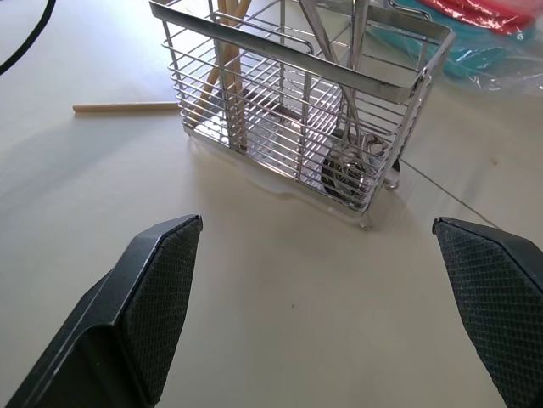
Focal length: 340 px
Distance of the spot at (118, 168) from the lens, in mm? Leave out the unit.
336
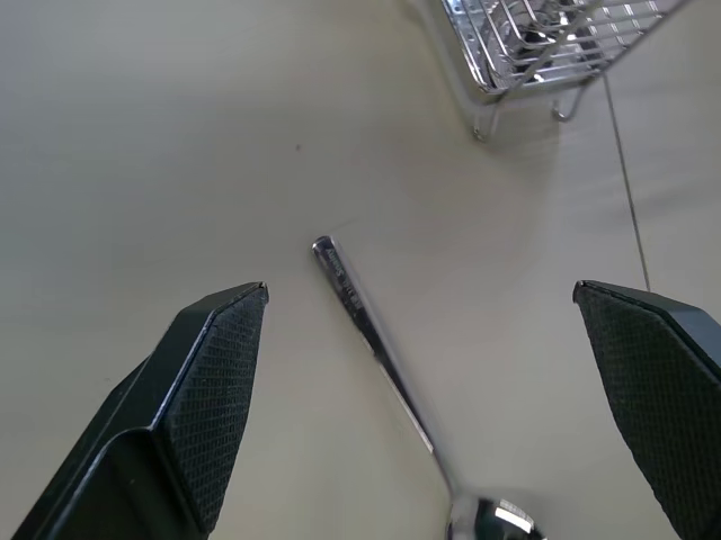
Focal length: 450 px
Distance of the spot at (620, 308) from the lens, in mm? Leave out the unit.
85
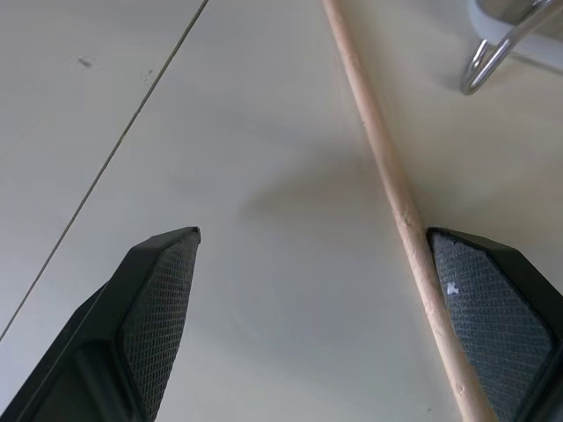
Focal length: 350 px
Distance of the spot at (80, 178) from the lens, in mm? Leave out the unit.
135
